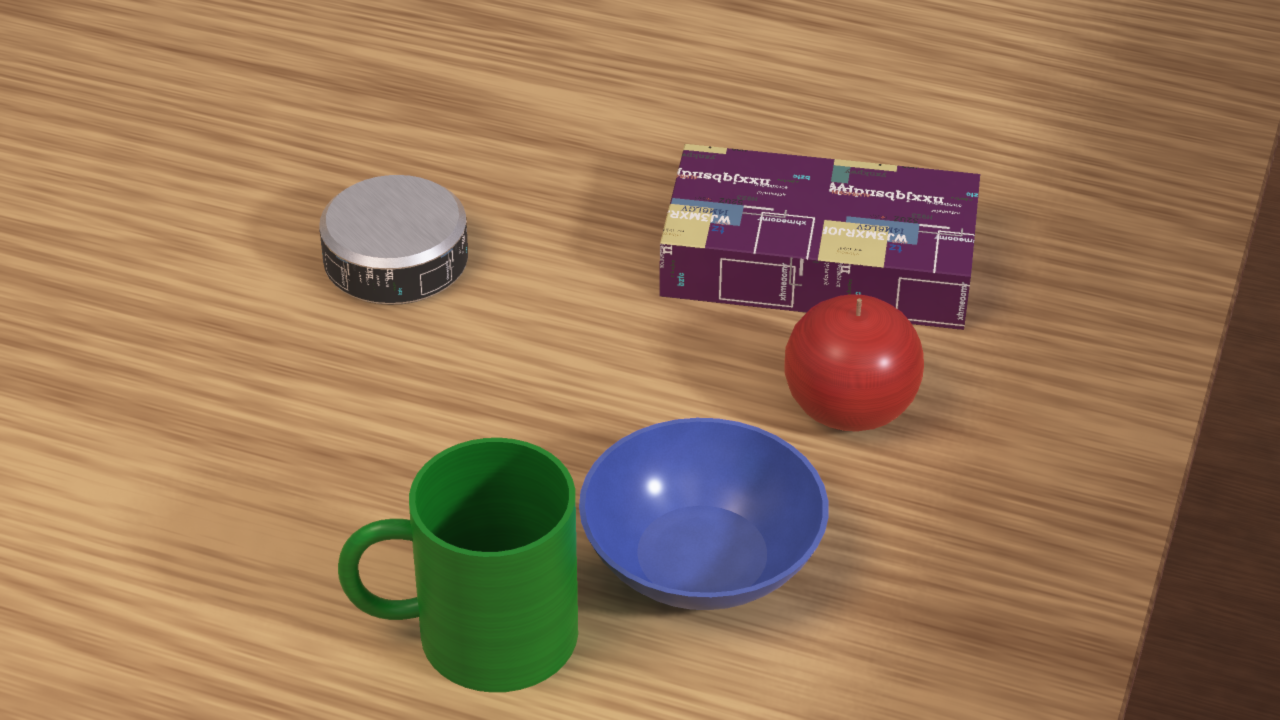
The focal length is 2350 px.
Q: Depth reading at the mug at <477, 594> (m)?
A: 1.10 metres
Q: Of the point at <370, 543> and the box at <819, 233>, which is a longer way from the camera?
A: The box at <819, 233>
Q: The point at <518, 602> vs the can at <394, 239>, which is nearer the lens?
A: The point at <518, 602>
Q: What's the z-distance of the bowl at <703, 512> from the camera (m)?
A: 1.23 metres
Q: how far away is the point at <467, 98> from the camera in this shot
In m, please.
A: 1.51 metres
